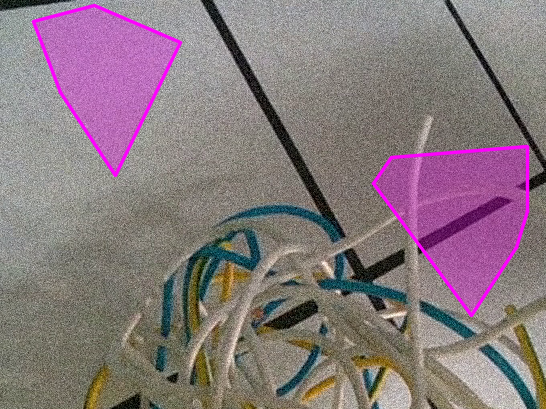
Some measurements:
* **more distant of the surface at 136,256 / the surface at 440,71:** The surface at 440,71
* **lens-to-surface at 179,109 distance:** 17.1 cm
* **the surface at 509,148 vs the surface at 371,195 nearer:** The surface at 371,195
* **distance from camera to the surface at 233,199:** 16.7 cm
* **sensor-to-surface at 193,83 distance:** 17.7 cm
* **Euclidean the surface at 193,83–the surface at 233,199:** 3.4 cm
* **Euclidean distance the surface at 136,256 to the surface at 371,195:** 7.3 cm
